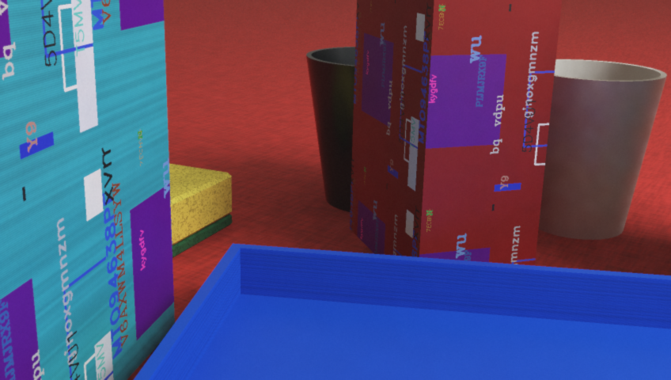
- range to the spot at [607, 250]: 17 inches
- Euclidean the spot at [380, 243]–the cup at [596, 145]: 5 inches
- camera proximity the spot at [391, 198] vs the spot at [295, 223]: The spot at [391, 198]
- the spot at [343, 329] depth: 13 inches
